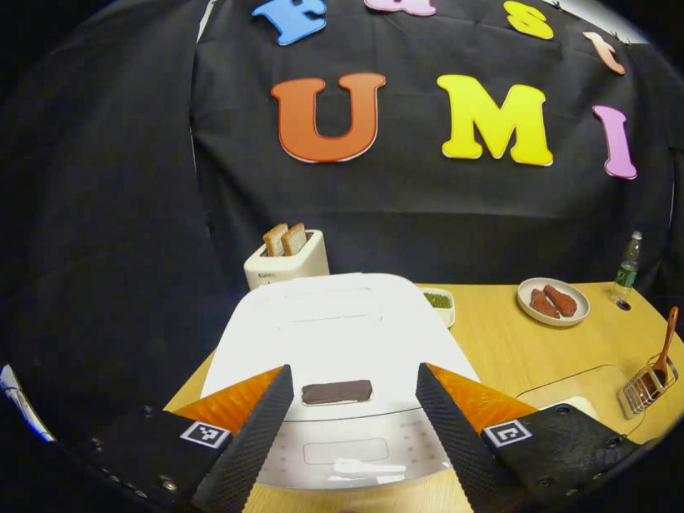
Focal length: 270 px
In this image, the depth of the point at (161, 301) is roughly 62 cm.
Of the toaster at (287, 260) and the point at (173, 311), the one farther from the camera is the point at (173, 311).
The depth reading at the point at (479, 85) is 50 cm.
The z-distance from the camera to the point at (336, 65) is 54 cm.
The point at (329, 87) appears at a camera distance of 57 cm.
